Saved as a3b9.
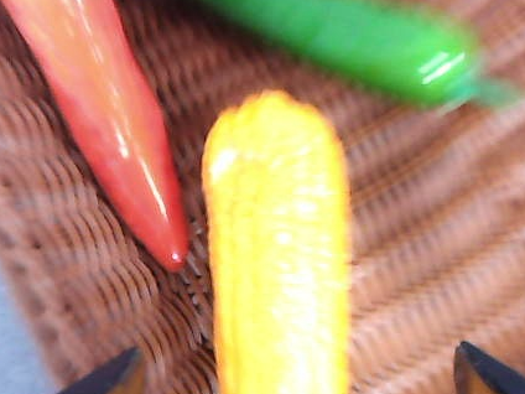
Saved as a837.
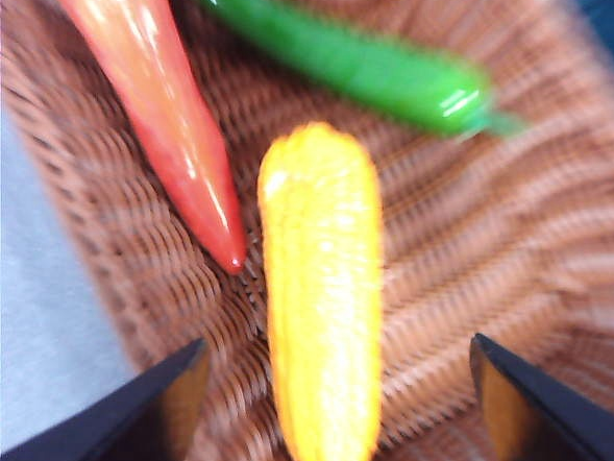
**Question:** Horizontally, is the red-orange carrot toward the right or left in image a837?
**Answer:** Left

